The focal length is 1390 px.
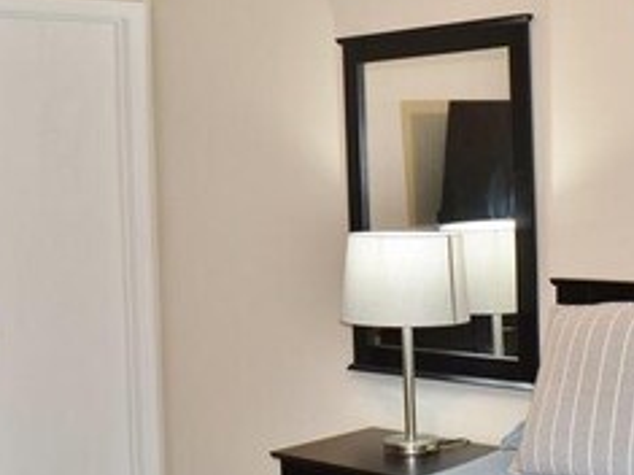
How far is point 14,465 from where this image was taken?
16.3ft

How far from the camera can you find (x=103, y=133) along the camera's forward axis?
5204mm

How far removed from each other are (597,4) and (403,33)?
69cm

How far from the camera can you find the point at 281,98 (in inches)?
188

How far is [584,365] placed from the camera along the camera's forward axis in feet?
11.0

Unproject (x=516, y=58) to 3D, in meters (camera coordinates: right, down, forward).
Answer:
(0.58, -0.52, 4.01)

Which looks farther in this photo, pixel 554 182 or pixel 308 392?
pixel 308 392

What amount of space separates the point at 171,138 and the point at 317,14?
889 millimetres

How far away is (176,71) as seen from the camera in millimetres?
5176

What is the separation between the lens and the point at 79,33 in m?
5.12

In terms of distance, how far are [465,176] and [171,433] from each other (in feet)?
5.83

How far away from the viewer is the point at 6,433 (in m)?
4.96

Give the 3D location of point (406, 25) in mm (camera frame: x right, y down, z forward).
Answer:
(279, -664, 4349)

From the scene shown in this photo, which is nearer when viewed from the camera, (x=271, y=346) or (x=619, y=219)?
(x=619, y=219)

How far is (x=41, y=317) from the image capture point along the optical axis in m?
5.05

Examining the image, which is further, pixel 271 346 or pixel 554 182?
pixel 271 346

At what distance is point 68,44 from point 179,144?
1.79ft

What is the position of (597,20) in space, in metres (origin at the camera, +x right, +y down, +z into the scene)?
(0.78, -0.60, 3.86)

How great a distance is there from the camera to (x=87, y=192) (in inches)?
203

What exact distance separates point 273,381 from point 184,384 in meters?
0.50

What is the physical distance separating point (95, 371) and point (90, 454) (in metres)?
0.31
